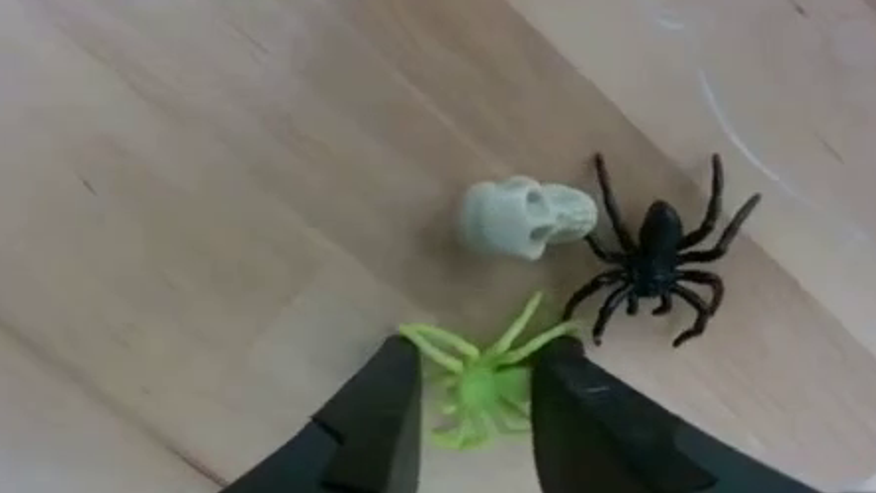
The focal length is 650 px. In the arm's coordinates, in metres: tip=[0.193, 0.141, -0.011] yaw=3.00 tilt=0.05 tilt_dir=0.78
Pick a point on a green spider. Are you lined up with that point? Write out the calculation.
Green spider: at (485, 385)
Going straight down, the gripper lands at: (487, 374)
Offset right in the image ~ 0.000 m
Offset up in the image ~ 0.001 m
Image right, in the arm's axes = (cos(yaw), sin(yaw)) = (cos(3.00), sin(3.00)) = (-0.990, 0.141)
Image up, in the arm's axes = (-sin(yaw), cos(yaw)) = (-0.141, -0.990)
Move = offset right * image right + offset up * image up = 0.000 * (-0.990, 0.141) + 0.001 * (-0.141, -0.990) = (0.000, -0.001) m
New position = tip + move = (0.193, 0.141) + (0.000, -0.001) = (0.193, 0.140) m
Length of the move = sqrt(0.000**2 + (-0.001)**2) = 0.001 m
Lined up (within 0.02 m)? 0.001 < 0.02, so yes
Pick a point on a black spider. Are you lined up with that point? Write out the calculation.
Black spider: at (649, 276)
Going straight down, the gripper lands at: (487, 374)
Offset right in the image ~ 0.023 m
Offset up in the image ~ 0.020 m
Image right, in the arm's axes = (cos(yaw), sin(yaw)) = (cos(3.00), sin(3.00)) = (-0.990, 0.141)
Image up, in the arm's axes = (-sin(yaw), cos(yaw)) = (-0.141, -0.990)
Move = offset right * image right + offset up * image up = 0.023 * (-0.990, 0.141) + 0.020 * (-0.141, -0.990) = (-0.026, -0.017) m
New position = tip + move = (0.193, 0.141) + (-0.026, -0.017) = (0.167, 0.124) m
Length of the move = sqrt((-0.026)**2 + (-0.017)**2) = 0.031 m
Lined up (within 0.02 m)? 0.031 >= 0.02, so no
